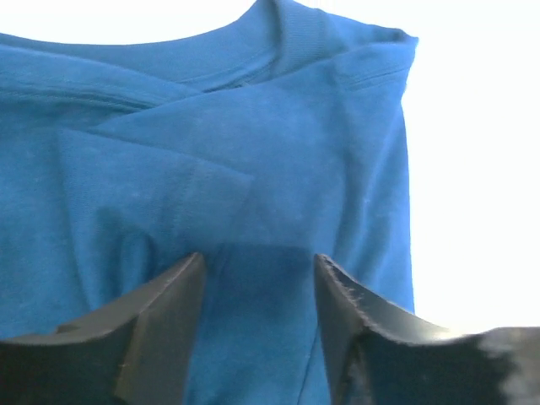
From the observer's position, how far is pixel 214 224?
144mm

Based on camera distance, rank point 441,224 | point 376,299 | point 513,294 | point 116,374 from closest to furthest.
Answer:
point 116,374
point 376,299
point 441,224
point 513,294

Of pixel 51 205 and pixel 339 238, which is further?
pixel 339 238

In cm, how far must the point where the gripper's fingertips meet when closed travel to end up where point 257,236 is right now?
1.0

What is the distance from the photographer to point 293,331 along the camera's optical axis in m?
0.159

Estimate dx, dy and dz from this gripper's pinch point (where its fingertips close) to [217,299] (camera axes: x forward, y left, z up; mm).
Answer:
(2, 18, -19)

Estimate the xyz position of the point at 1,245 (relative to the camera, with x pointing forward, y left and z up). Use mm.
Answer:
(125, 106, -15)

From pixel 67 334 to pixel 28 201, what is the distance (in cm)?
9.1

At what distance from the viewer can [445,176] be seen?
0.197 m

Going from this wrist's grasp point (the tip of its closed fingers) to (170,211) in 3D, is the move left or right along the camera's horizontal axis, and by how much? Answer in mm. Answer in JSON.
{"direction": "left", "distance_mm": 36}

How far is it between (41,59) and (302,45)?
4.32 inches

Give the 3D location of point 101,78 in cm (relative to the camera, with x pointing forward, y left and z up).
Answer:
(13.1, 7.0, 5.1)

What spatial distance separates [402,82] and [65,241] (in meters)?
0.175

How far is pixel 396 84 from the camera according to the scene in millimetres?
169

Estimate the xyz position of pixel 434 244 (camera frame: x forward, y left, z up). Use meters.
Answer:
(0.197, -0.096, -0.024)

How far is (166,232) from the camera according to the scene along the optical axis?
0.139m

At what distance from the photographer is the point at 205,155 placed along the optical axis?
0.470 feet

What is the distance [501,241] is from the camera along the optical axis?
0.215m

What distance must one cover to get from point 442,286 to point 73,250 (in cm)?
20.0

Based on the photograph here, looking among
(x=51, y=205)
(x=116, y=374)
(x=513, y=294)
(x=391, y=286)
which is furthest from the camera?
(x=513, y=294)

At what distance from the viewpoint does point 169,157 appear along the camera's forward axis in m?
0.138

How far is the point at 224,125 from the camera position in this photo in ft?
0.478

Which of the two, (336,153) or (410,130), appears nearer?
(336,153)

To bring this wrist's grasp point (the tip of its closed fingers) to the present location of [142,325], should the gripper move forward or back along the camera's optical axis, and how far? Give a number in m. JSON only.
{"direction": "back", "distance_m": 0.071}

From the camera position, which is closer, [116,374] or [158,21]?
[116,374]

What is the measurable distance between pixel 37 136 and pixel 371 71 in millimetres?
152

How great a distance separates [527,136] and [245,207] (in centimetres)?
19.9
